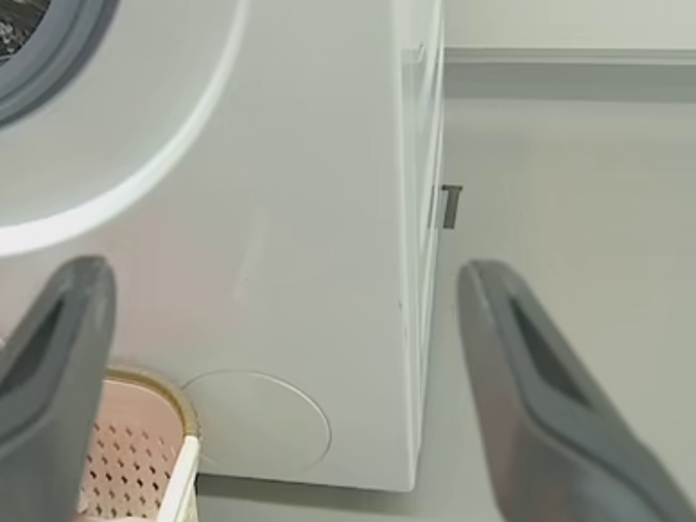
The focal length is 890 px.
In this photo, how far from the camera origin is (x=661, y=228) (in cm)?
88.0

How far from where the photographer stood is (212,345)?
0.53 meters

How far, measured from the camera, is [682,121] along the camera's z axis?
1.04 meters

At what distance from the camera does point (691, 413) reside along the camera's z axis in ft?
2.25

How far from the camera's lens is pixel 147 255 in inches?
19.37

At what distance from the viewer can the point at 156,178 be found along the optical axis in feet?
1.53

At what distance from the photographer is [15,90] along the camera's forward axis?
46.1 cm

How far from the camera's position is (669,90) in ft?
3.62

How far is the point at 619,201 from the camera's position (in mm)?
921
